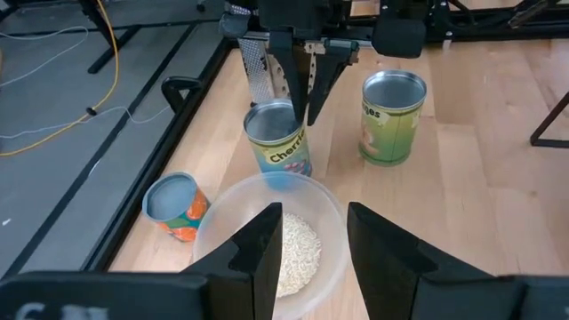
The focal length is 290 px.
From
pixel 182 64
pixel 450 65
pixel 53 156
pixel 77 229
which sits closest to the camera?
pixel 450 65

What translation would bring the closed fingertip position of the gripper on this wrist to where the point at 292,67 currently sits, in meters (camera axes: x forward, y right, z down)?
(0.162, -0.005, -0.110)

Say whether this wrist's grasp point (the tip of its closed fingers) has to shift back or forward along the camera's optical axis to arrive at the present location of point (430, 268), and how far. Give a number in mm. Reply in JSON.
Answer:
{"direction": "back", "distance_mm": 50}

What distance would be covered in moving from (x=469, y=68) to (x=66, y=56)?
3.433 meters

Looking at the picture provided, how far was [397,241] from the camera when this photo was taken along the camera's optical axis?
0.073 metres

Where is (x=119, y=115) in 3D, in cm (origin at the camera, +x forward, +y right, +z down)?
(201.4, -118.2, -33.8)

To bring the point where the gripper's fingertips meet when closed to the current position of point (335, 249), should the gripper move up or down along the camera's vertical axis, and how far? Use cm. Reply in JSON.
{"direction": "down", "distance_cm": 6.8}

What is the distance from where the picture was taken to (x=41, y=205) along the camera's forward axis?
161.0cm

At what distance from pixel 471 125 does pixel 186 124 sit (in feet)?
1.406

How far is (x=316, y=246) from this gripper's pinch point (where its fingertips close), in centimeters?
21.5

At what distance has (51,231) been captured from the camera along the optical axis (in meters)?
1.483

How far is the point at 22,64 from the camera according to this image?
277.5 centimetres

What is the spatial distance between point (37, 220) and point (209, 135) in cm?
168.3

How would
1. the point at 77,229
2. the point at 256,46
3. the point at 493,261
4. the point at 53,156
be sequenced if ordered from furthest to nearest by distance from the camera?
the point at 53,156
the point at 77,229
the point at 256,46
the point at 493,261

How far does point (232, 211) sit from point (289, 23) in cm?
20.5

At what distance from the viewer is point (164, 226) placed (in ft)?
1.044

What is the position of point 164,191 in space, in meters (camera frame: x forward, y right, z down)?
(0.337, -0.144, 0.033)

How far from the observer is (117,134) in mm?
1886

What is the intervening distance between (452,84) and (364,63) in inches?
5.85

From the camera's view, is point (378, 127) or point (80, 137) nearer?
point (378, 127)

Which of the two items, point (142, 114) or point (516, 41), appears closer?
point (516, 41)

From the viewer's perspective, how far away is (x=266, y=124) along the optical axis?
0.319 meters

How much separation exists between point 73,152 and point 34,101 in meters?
0.931

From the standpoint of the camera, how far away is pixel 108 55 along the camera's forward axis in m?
2.568

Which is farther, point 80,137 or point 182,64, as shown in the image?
point 182,64

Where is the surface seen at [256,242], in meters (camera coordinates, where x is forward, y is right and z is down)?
(0.072, -0.008, 0.020)

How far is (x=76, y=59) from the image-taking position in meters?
2.660
